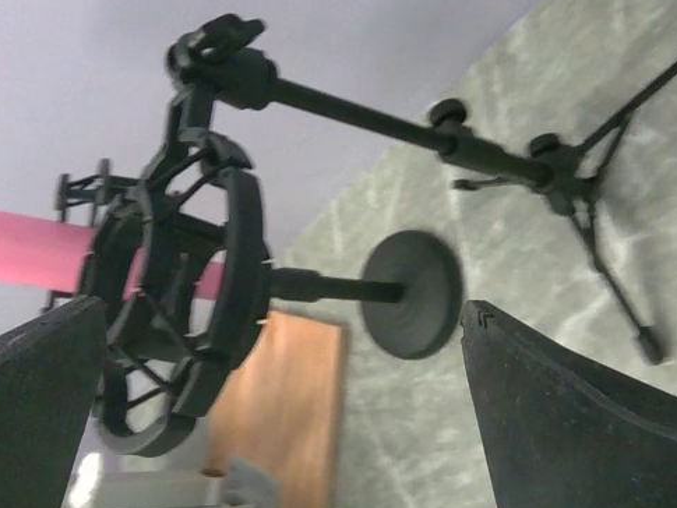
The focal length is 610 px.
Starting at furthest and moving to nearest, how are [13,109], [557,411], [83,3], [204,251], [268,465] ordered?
1. [268,465]
2. [13,109]
3. [83,3]
4. [204,251]
5. [557,411]

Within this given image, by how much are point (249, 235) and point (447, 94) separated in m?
0.408

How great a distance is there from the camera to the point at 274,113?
498mm

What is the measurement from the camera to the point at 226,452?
0.709 metres

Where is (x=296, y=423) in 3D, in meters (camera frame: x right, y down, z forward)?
(-0.043, 0.171, 0.616)

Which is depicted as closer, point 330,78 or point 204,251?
point 204,251

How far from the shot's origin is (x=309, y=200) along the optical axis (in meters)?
0.618

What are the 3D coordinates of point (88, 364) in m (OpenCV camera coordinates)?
(-0.056, 0.025, 0.134)

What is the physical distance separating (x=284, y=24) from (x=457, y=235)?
0.215 m

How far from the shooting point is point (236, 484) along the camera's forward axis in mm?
674

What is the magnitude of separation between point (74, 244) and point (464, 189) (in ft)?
1.047

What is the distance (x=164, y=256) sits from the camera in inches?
6.51

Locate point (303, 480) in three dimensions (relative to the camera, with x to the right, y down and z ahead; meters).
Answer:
(-0.035, 0.221, 0.598)

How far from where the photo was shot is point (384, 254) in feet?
1.764

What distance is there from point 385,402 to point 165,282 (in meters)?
0.407

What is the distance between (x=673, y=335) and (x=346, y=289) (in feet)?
0.721

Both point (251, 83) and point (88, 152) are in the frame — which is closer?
point (251, 83)

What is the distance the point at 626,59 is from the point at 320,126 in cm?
24.0

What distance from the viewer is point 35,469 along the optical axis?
0.108 m

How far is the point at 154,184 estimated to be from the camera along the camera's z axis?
7.33 inches

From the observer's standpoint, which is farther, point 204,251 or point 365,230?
point 365,230

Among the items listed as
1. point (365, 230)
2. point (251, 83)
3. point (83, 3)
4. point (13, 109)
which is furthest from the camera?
point (365, 230)

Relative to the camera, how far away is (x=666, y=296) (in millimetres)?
378
